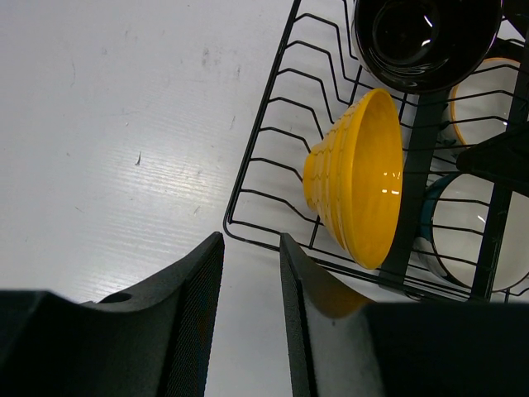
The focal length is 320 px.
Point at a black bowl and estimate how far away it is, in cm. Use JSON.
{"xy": [419, 45], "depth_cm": 28.3}
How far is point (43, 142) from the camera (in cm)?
32.6
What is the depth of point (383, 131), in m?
0.254
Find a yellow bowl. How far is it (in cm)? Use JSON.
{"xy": [366, 198], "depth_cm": 25.2}
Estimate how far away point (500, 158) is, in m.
0.200
